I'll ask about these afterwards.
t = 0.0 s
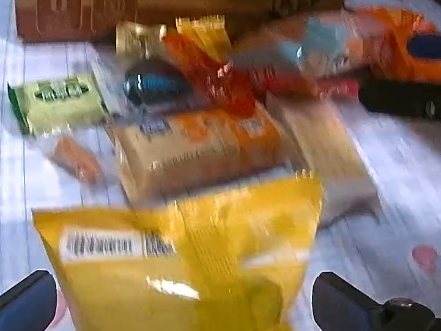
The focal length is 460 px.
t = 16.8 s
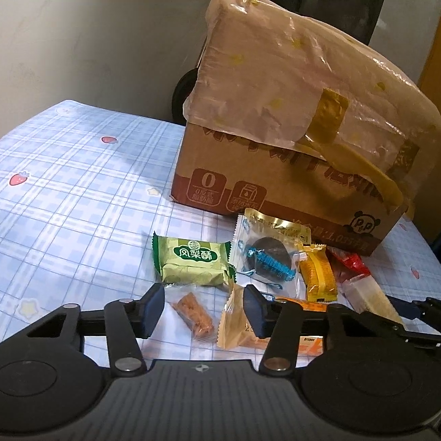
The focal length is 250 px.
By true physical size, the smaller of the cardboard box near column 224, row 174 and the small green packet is the small green packet.
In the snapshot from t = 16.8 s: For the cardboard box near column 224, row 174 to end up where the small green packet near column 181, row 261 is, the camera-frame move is 0.040 m to the left, 0.082 m down and 0.046 m back.
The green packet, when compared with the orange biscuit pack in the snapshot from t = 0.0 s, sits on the left.
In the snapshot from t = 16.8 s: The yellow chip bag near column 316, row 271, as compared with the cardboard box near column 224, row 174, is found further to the right in the image.
